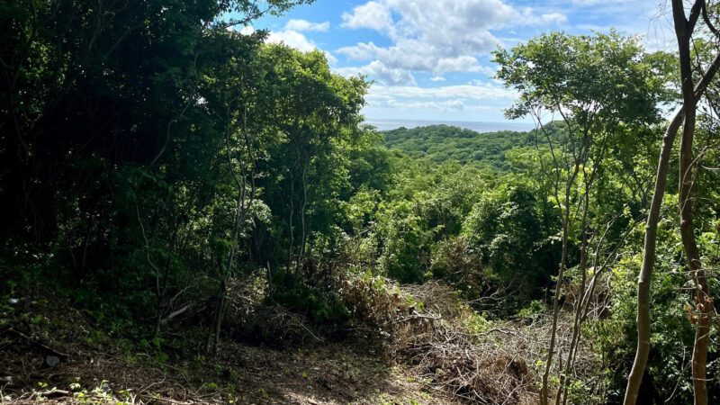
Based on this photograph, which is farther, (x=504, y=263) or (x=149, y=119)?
(x=504, y=263)

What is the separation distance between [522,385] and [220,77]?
22.5 feet

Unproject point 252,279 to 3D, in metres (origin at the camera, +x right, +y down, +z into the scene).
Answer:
(-2.40, 1.72, 10.10)

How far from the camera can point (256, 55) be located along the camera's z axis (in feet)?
23.3

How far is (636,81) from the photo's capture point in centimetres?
573

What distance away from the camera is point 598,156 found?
6293mm

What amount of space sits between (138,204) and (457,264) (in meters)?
9.69

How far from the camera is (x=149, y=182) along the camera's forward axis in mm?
6664

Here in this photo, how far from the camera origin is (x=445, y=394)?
24.9 feet

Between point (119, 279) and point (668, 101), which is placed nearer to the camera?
point (668, 101)

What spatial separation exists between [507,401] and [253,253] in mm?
7588

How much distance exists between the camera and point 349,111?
10.0m

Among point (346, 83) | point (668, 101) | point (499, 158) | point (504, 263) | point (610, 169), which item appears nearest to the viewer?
point (668, 101)

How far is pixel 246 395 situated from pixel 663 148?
535 centimetres

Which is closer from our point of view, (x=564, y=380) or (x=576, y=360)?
(x=564, y=380)

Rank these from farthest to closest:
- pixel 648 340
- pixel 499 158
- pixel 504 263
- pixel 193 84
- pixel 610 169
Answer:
pixel 499 158 → pixel 504 263 → pixel 610 169 → pixel 193 84 → pixel 648 340

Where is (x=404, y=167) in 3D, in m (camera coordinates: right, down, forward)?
(3.14, -2.44, 31.84)

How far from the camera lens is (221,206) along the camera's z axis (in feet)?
28.0

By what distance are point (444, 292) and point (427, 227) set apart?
6074 mm

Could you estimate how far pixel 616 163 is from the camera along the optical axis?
815cm

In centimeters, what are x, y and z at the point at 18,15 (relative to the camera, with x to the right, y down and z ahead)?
(-411, -225, 545)

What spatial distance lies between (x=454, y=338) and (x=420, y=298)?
1.87 metres

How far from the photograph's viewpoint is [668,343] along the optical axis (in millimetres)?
6211
